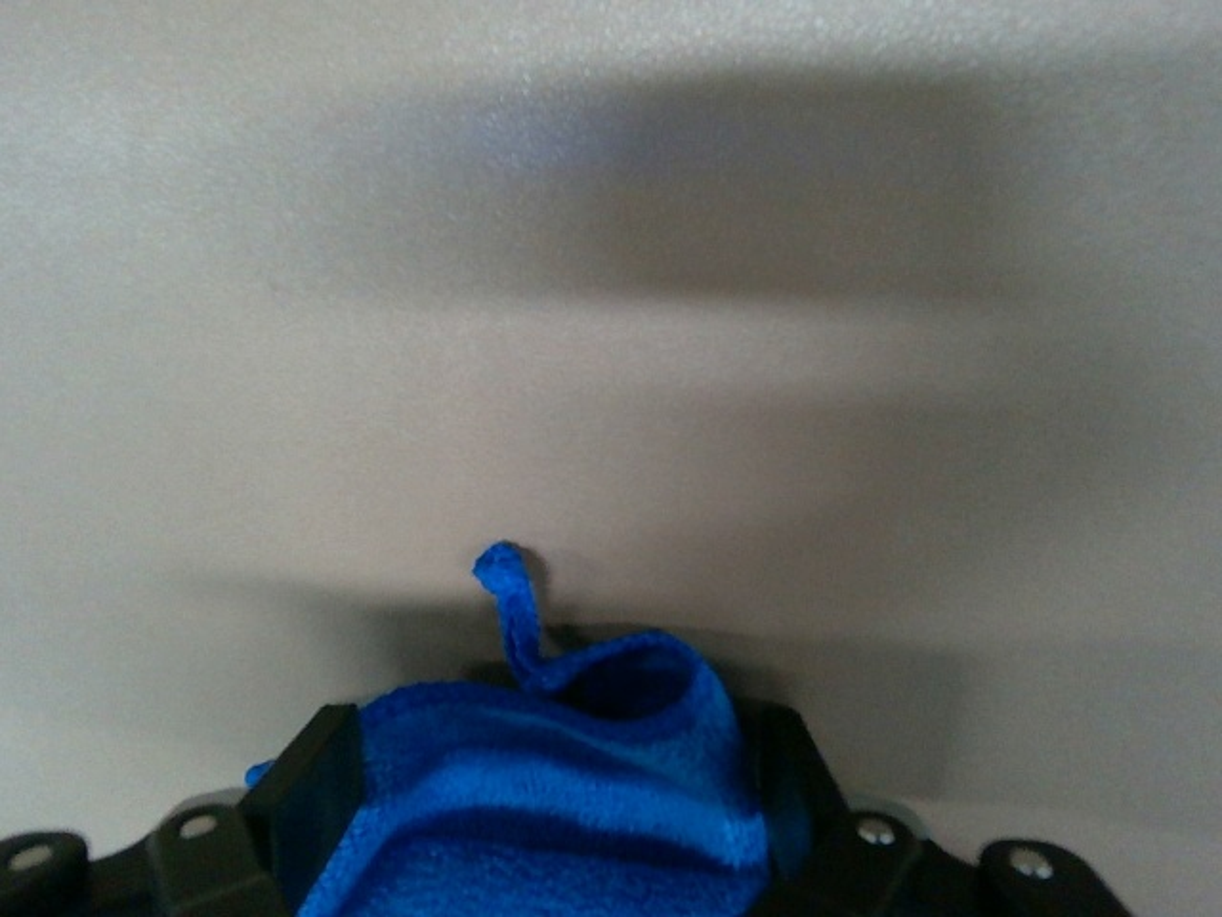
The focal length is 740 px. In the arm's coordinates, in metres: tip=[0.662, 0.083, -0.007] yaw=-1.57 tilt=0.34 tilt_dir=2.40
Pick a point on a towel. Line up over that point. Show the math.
Towel: at (587, 791)
Going straight down, the gripper lands at: (567, 730)
Offset right in the image: about 0.012 m
Offset up in the image: about 0.011 m (measured parallel to the ground, though from here the point appears below the landing spot)
Image right, in the arm's axes = (cos(yaw), sin(yaw)) = (cos(-1.57), sin(-1.57)) = (0.001, -1.000)
Image up, in the arm's axes = (-sin(yaw), cos(yaw)) = (1.000, 0.001)
Move = offset right * image right + offset up * image up = 0.012 * (0.001, -1.000) + 0.011 * (1.000, 0.001) = (0.011, -0.012) m
Target = tip + move = (0.662, 0.083) + (0.011, -0.012) = (0.673, 0.071) m
Distance to move = sqrt(0.011^2 + (-0.012)^2) = 0.016 m
Lined up to begin with (within 0.02 m)? 0.016 < 0.02, so yes
